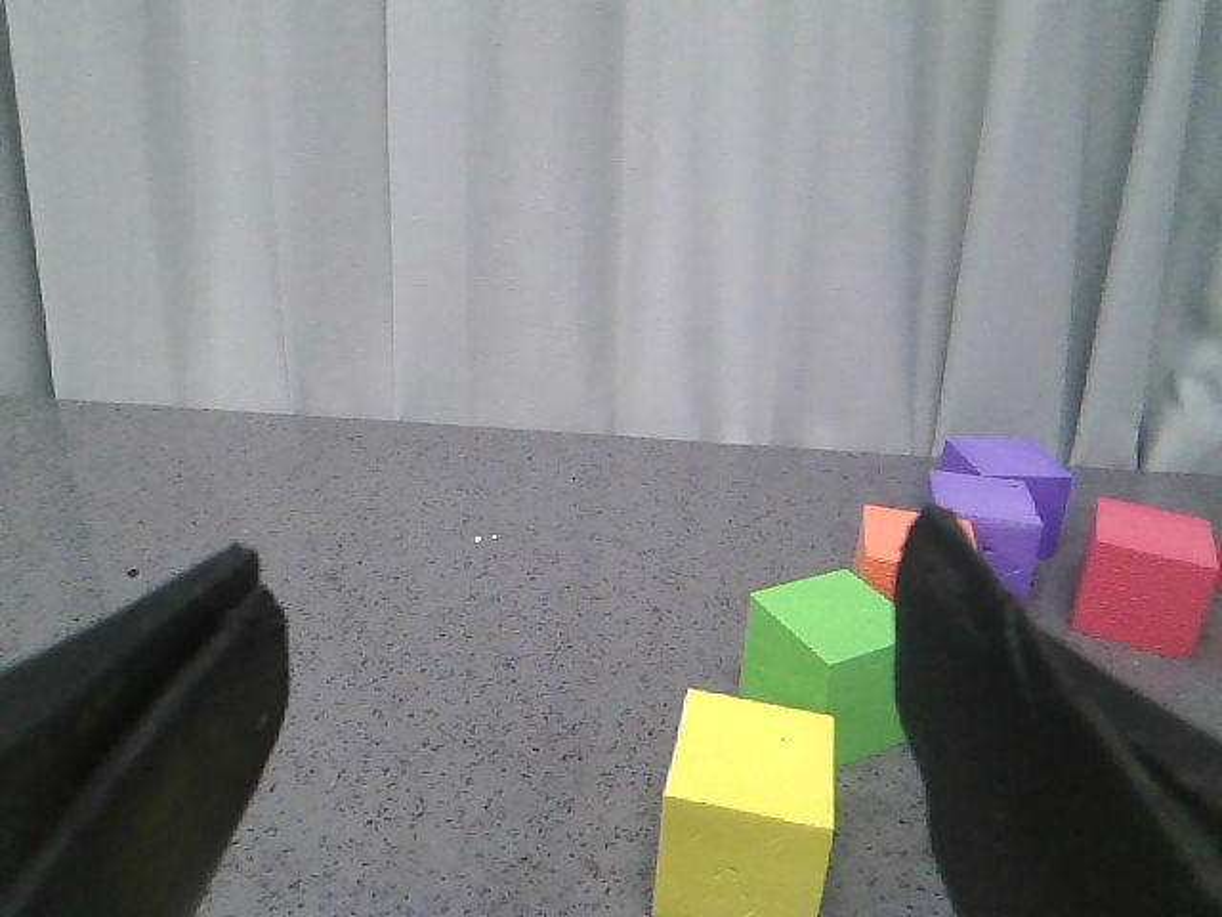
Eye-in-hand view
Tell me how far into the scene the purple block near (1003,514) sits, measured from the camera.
~54.6 cm
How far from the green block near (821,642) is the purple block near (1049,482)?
~26.0 cm
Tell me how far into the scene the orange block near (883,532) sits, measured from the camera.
~51.9 cm
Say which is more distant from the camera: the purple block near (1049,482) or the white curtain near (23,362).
the white curtain
